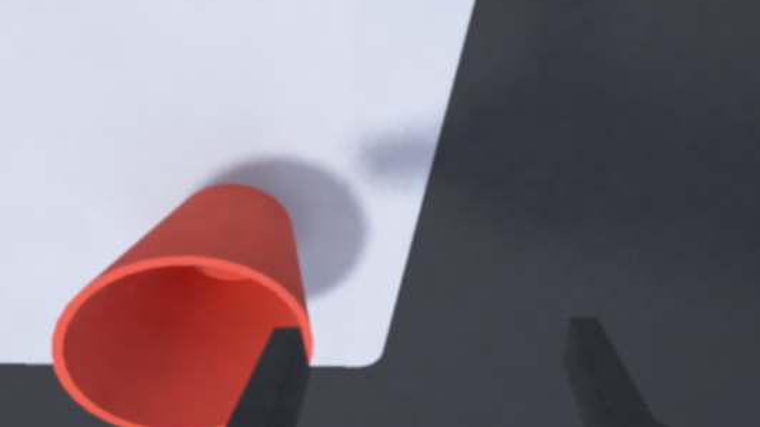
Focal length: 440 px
To reach the cup, the hand has to go left.
To reach pixel 707,334, the hand has to go right.
To reach pixel 16,247, the hand has to go left.
